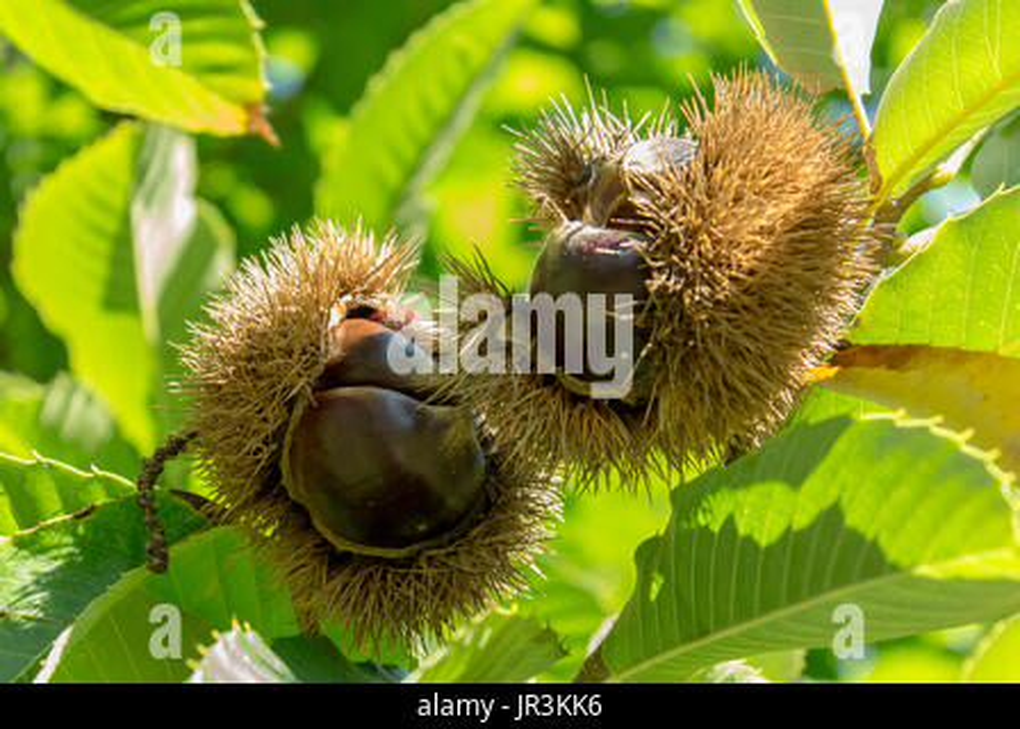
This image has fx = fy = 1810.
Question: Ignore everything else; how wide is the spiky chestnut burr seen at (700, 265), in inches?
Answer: 2.4 in.

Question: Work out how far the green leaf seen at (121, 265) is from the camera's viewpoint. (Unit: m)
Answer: 0.366 m.

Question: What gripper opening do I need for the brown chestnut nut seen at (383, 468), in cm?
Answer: 2.9 cm.

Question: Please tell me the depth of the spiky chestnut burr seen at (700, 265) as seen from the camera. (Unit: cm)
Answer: 24.6 cm.

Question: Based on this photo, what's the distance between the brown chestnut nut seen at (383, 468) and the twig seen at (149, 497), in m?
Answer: 0.037 m.

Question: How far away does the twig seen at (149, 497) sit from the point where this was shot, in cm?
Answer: 27.2 cm.

